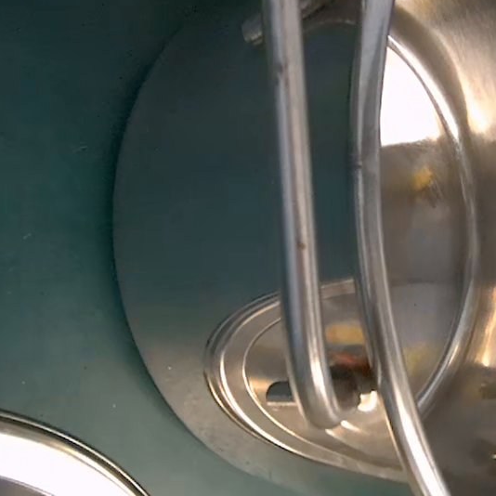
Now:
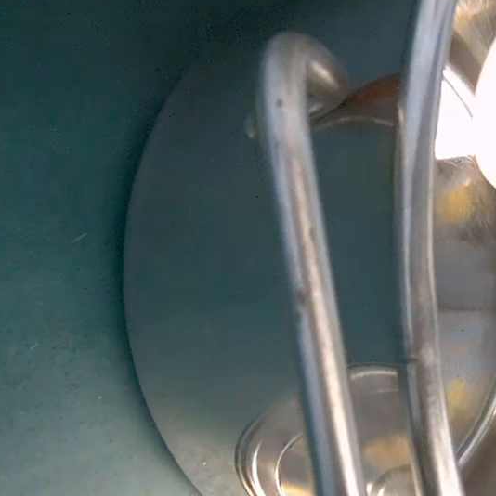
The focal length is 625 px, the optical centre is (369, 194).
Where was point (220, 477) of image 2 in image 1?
[185, 379]
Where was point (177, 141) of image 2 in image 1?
[177, 70]
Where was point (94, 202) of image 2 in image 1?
[94, 120]
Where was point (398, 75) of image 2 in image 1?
out of view
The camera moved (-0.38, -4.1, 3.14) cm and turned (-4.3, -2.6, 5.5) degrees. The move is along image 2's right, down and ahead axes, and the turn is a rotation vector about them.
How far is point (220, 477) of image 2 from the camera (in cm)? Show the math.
In image 1: (185, 379)
Lens distortion: small, but non-square pixels can throw off triangulation
Depth by eye: about 21.9 cm
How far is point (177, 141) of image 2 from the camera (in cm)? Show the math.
In image 1: (177, 70)
Lens distortion: small, but non-square pixels can throw off triangulation
Depth by eye: about 21.9 cm
